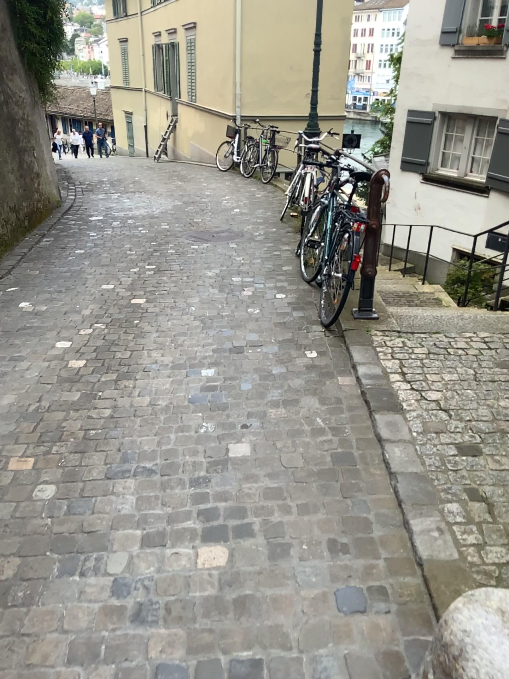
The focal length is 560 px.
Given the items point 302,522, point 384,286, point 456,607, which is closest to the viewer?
point 456,607

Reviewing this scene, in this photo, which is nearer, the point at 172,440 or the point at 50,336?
the point at 172,440

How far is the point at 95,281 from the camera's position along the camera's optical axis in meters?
4.87

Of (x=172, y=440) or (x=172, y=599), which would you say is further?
(x=172, y=440)

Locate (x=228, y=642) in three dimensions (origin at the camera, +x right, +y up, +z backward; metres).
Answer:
(-0.07, -0.88, -1.59)

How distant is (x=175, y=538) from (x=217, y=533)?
0.15 m

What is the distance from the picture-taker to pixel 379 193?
3.45 meters

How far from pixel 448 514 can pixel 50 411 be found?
1.91 metres

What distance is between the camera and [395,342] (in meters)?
3.41

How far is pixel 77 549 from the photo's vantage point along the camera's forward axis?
1.93 meters

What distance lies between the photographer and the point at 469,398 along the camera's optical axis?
9.04 ft

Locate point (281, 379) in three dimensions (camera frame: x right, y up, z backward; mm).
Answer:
(152, -260, -3090)

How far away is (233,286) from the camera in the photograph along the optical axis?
468 centimetres

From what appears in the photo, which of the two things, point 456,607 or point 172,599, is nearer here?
point 456,607

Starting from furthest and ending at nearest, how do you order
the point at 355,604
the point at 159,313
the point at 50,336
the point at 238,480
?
the point at 159,313 > the point at 50,336 > the point at 238,480 > the point at 355,604

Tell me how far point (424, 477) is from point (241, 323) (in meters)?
1.94

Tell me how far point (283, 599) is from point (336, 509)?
452 millimetres

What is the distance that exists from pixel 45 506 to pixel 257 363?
58.3 inches

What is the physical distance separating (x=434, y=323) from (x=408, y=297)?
0.70 metres

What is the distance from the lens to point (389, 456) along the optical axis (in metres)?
2.35

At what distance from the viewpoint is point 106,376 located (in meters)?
3.16

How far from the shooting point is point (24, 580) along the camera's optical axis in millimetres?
1804

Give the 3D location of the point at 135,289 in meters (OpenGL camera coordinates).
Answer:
(-0.98, 0.35, -4.64)
